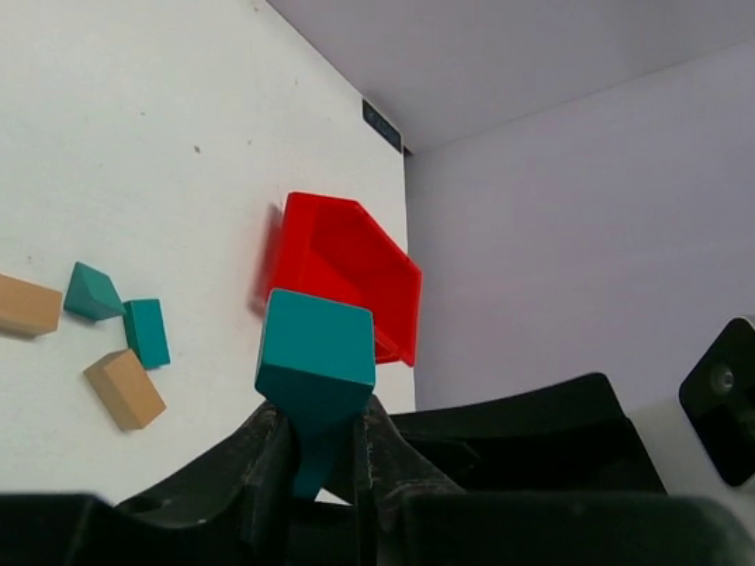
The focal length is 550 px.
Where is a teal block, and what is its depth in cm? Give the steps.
Pixel: (145, 329)
Endpoints: (138, 299), (152, 368)
Apparent size = sqrt((152 - 138)^2 + (368 - 299)^2) = 70 px
Real size ≈ 5.0 cm
Distance from the camera = focal length * real size / apparent size = 550 * 5.0 / 70 = 39.3 cm
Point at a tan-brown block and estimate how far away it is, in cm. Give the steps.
Pixel: (120, 379)
Endpoints: (105, 357), (148, 423)
Apparent size = sqrt((148 - 105)^2 + (423 - 357)^2) = 79 px
Real size ≈ 5.2 cm
Distance from the camera = focal length * real size / apparent size = 550 * 5.2 / 79 = 36.2 cm
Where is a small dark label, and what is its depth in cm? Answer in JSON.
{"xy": [376, 120], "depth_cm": 76.1}
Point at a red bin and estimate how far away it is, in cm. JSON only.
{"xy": [335, 253], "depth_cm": 60.3}
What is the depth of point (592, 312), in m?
0.704
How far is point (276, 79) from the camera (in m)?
0.581
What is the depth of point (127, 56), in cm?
42.4
